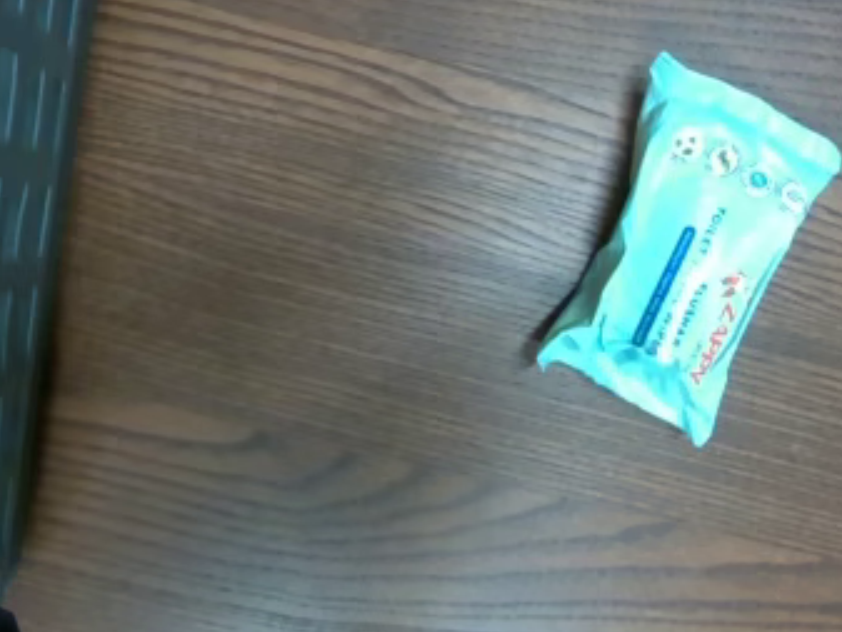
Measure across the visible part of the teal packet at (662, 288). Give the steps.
Physical size ≈ 12.4 cm
Edge pixels: (612, 391), (755, 97)
Size in the image = √((755 − 612)² + (391 − 97)²) = 327 px
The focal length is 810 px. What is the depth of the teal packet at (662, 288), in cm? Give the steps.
Depth = focal length × physical size / size in the image = 810 × 12.4 / 327 = 30.7 cm
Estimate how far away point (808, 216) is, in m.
0.334
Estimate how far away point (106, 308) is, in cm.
33.8
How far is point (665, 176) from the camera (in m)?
0.303
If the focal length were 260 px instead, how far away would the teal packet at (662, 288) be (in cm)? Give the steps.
Depth = focal length × physical size / size in the image = 260 × 12.4 / 327 = 9.9 cm
